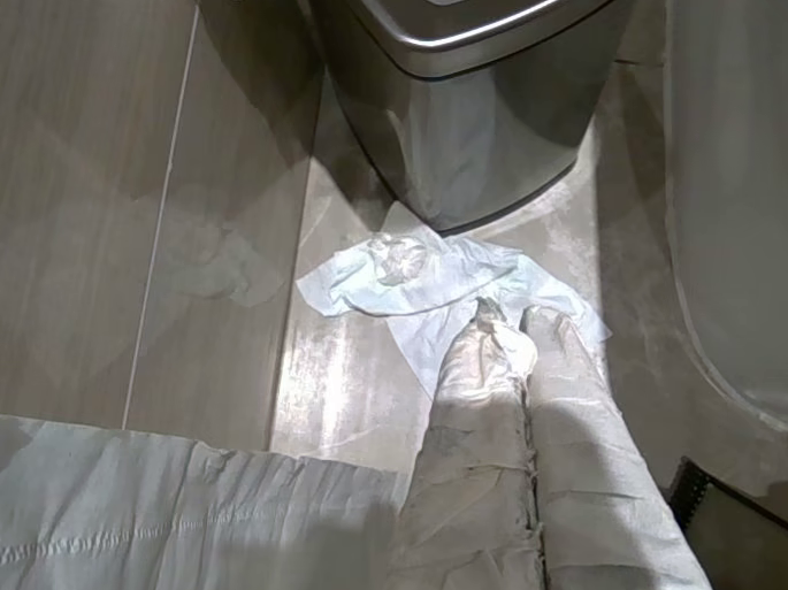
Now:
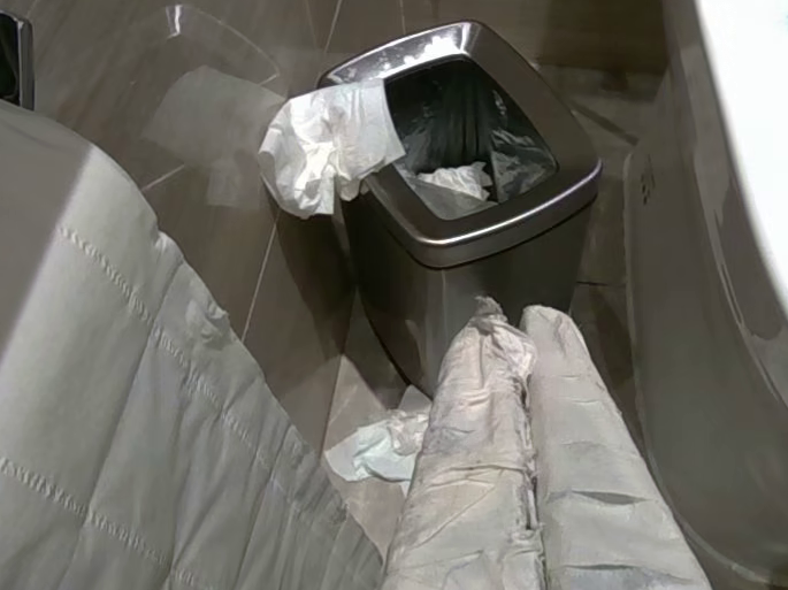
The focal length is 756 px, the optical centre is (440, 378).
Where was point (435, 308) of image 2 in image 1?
[422, 124]
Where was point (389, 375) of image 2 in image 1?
[370, 183]
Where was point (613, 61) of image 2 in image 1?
out of view
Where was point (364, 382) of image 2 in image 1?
[339, 193]
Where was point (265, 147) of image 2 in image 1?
out of view
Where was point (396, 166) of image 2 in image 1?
out of view
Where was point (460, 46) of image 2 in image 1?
out of view
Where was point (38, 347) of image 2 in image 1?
out of view
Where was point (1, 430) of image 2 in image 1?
out of view
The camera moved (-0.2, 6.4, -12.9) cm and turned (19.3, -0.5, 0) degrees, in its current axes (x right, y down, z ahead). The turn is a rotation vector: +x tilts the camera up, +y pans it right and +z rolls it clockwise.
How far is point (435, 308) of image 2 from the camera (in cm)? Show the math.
Same point in image 1: (422, 124)
Lens distortion: small
Without the rotation = (422, 124) rotated by (-19.3, 0.5, 0) degrees = (429, 388)
Disparity in y = 388 - 308 = 80 px
Pixels from centre = 388 - 378 = 10 px
Depth = (focal length * move down - pixels from centre * move ahead) / disparity = (756 * 6.4 - 10 * (-12.9)) / 80 = (4838.4 - (-129)) / 80 = 4967.4 / 80 = 62.1 cm
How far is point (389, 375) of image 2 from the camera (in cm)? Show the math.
Same point in image 1: (370, 183)
Lens distortion: small
Without the rotation = (370, 183) rotated by (-19.3, 0.5, 0) degrees = (379, 442)
Disparity in y = 442 - 375 = 67 px
Pixels from centre = 442 - 378 = 64 px
Depth = (focal length * move down - pixels from centre * move ahead) / disparity = (756 * 6.4 - 64 * (-12.9)) / 67 = (4838.4 - (-825.6)) / 67 = 5664 / 67 = 84.5 cm
